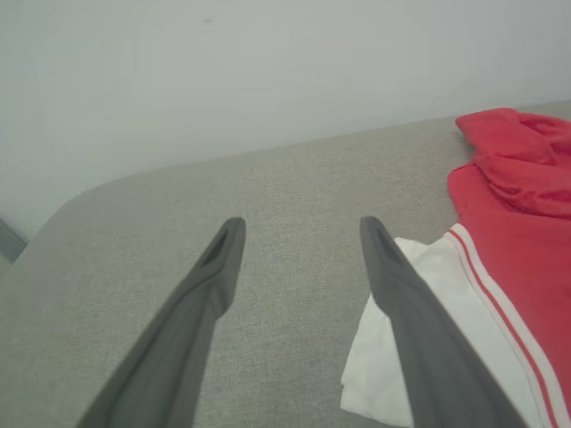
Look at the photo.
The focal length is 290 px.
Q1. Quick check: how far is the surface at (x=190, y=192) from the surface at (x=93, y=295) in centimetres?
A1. 16.0 cm

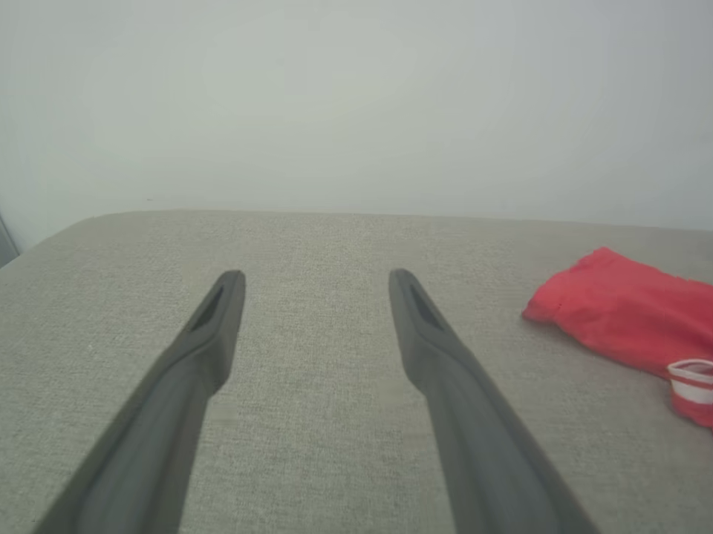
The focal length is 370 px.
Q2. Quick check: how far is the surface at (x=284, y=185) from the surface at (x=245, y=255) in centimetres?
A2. 31.7 cm

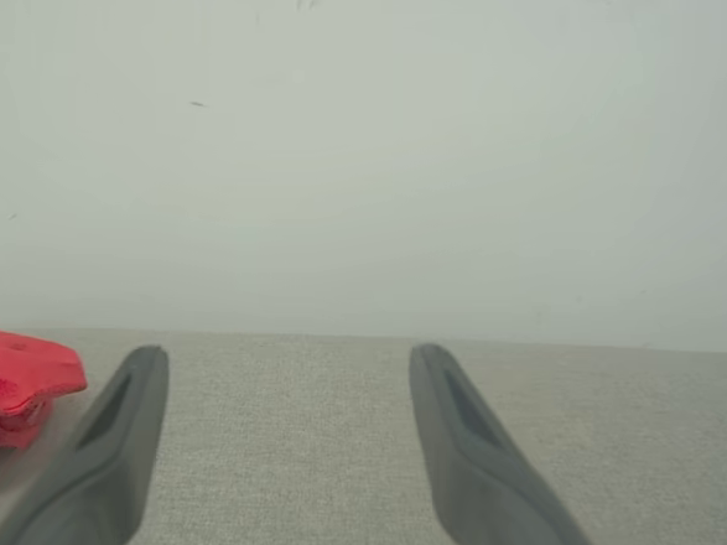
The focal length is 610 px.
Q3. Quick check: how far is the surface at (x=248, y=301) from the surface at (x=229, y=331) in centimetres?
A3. 4.4 cm

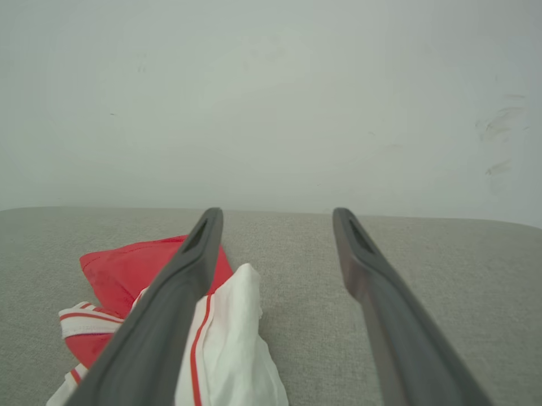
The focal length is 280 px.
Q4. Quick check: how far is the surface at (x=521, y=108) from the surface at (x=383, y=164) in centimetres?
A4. 27.1 cm

